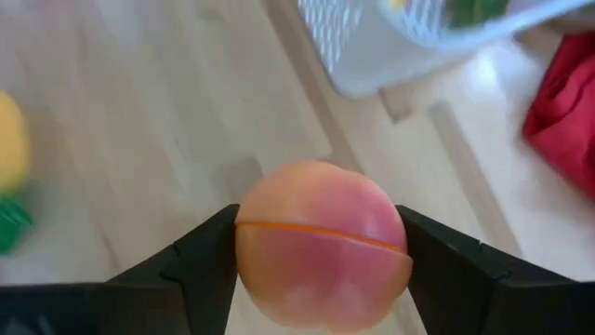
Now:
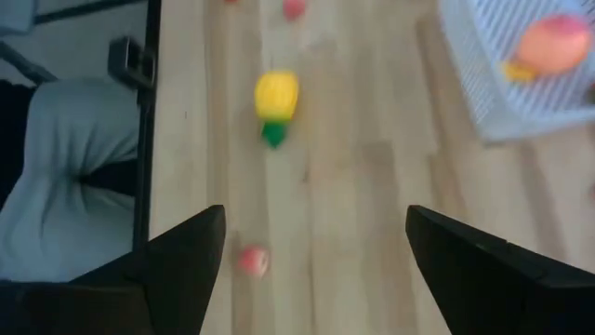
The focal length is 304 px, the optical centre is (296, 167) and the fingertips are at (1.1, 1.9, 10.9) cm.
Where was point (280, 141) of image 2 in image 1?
[18, 237]
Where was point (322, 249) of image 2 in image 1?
out of view
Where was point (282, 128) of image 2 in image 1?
[11, 211]
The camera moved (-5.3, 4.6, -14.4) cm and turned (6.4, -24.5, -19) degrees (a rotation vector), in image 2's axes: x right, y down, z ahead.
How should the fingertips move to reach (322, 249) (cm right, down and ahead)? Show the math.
Same point in image 1: out of view, so can't triangulate
Depth by eye ≈ 29.8 cm
Right of the camera = (x - centre x) * depth / focal length = (322 - 296) * 29.8 / 304 = 2.5 cm
Down from the camera = (y - centre y) * depth / focal length = (249 - 167) * 29.8 / 304 = 8.0 cm
Offset = (right, down, depth) - fingertips = (2.5, 8.0, 29.8) - (1.1, 1.9, 10.9) = (1.4, 6.1, 18.9) cm
Between the fingers? no
